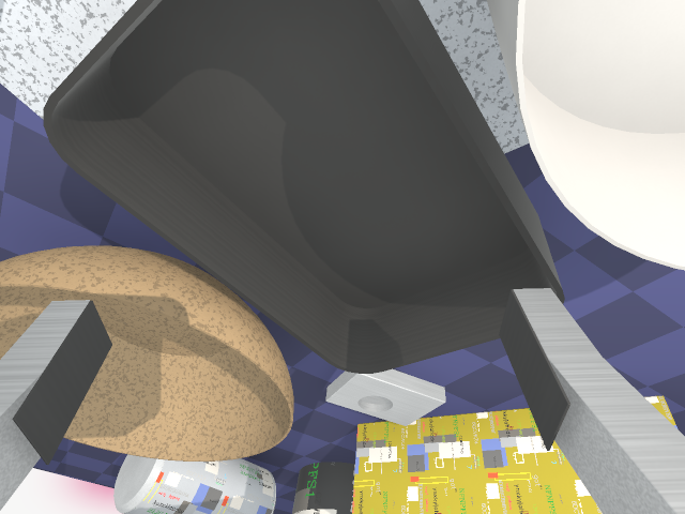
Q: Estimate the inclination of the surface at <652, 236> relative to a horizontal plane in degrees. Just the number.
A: 89
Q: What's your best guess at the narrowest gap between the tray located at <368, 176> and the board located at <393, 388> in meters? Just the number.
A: 0.05
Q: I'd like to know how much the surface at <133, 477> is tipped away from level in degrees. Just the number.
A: 90
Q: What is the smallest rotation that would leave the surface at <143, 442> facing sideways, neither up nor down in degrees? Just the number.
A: 12
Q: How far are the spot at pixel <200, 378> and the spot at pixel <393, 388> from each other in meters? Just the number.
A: 0.12
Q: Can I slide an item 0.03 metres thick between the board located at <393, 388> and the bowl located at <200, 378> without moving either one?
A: Yes.
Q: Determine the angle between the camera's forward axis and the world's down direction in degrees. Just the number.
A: 47
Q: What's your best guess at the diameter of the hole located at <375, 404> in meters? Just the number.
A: 0.02
